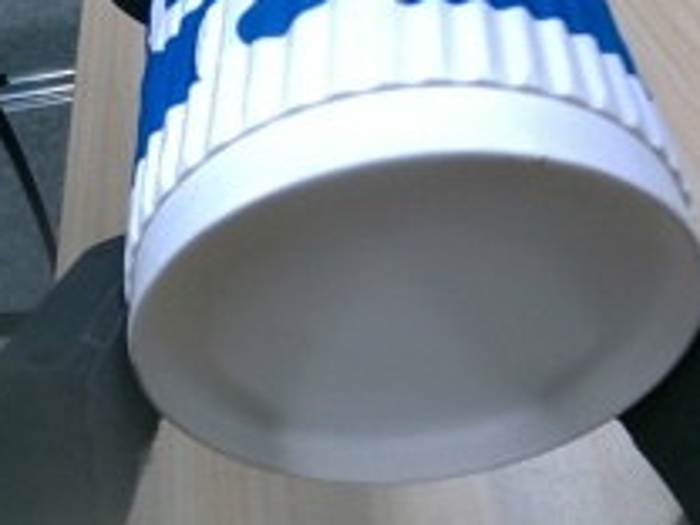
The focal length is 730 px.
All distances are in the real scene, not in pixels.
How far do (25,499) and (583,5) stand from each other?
0.236 feet

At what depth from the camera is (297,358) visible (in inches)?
3.02

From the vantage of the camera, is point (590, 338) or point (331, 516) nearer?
point (590, 338)

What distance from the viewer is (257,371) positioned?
0.078 m

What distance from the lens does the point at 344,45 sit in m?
0.062

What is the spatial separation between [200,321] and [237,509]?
123mm

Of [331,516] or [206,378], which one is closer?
[206,378]

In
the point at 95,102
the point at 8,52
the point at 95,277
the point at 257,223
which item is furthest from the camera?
the point at 8,52

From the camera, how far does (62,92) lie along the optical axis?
125.5cm

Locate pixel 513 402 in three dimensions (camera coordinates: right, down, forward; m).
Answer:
(0.019, 0.016, 0.086)

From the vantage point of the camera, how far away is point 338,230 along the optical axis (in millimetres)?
63

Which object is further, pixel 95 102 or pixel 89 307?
pixel 95 102

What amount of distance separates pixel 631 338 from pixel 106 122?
227 millimetres

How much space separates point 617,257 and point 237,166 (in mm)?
36

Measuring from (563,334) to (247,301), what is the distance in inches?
1.32

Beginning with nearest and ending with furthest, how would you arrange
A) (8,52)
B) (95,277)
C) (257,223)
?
1. (257,223)
2. (95,277)
3. (8,52)

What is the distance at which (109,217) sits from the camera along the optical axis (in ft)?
0.772

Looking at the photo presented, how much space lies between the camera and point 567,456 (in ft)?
0.613

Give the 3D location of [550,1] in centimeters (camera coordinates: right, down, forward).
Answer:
(1.8, -2.4, 6.7)

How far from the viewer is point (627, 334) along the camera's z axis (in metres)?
0.078

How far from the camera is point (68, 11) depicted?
138.9 centimetres

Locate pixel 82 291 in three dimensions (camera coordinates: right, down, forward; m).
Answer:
(-0.030, 0.003, 0.080)

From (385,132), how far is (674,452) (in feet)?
0.186
